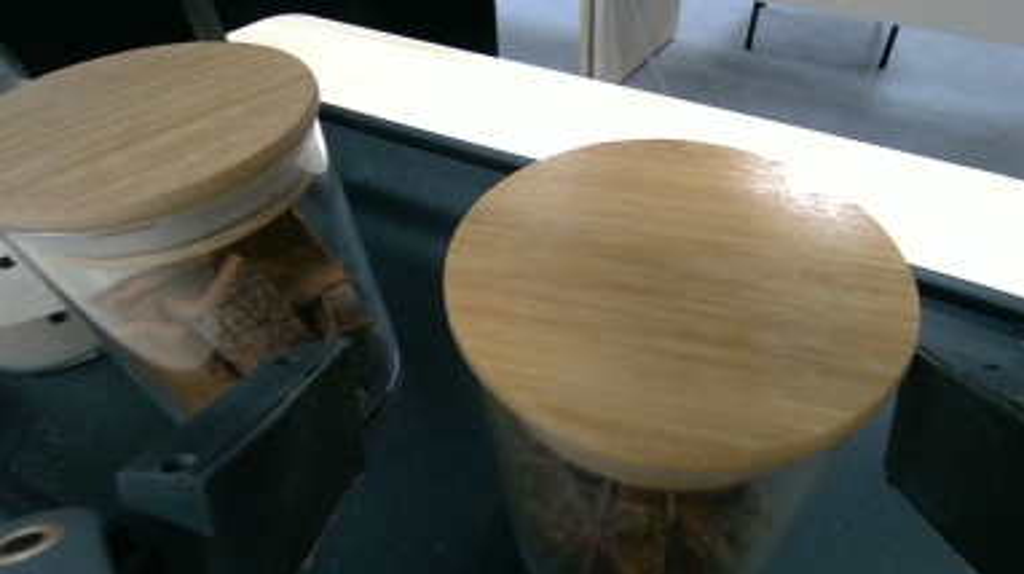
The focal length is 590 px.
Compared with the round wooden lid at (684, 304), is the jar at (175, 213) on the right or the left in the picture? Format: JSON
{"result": "left"}

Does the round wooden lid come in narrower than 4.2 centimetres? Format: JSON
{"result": false}

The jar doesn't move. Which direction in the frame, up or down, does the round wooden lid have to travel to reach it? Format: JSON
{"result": "up"}

